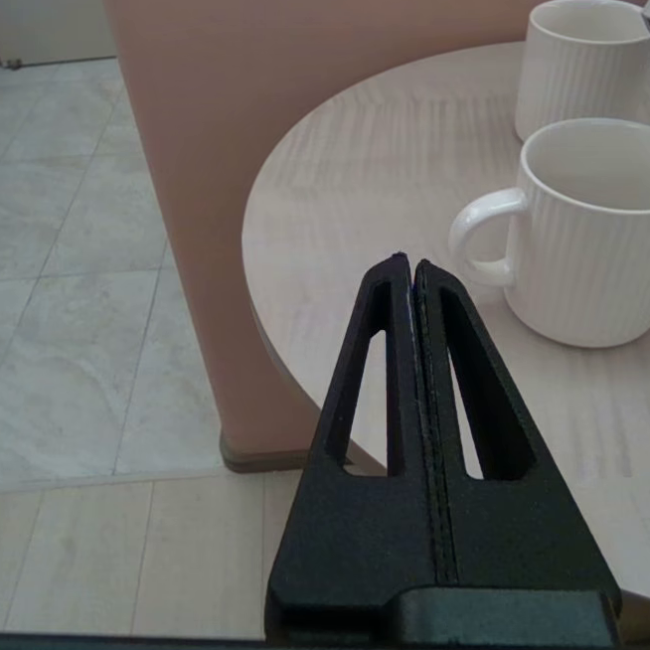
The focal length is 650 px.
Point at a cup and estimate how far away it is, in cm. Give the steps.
Pixel: (578, 66)
Opposite edges: (521, 63), (646, 80)
Apparent size = √((646 − 521)² + (80 − 63)²) = 126 px
Real size ≈ 8.8 cm
Depth = focal length × real size / apparent size = 650 × 8.8 / 126 = 45.4 cm
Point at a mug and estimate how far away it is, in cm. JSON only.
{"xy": [600, 234], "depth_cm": 29.3}
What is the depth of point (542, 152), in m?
0.34
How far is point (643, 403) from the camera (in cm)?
31.9
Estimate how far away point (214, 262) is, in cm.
81.7
